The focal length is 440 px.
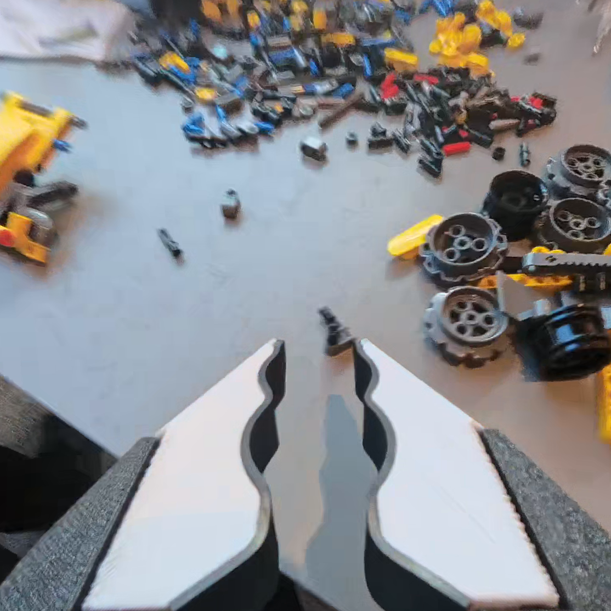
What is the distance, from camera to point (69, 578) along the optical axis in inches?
2.39

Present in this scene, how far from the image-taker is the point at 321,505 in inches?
6.37

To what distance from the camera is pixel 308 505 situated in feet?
0.53

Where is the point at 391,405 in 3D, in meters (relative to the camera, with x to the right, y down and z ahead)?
(0.021, 0.024, 0.101)

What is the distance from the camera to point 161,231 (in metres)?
0.25

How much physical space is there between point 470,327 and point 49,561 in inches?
7.00

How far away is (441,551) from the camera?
63 mm

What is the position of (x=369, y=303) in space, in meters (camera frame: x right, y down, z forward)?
(0.033, 0.002, 0.221)

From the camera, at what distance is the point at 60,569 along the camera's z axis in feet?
0.20

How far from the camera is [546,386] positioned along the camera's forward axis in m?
0.19

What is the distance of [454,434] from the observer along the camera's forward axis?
9.1 centimetres

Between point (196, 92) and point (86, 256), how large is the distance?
142 mm

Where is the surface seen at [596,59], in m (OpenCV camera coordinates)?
(0.205, -0.165, 0.338)

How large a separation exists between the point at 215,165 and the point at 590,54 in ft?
0.91

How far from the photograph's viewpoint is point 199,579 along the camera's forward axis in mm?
59
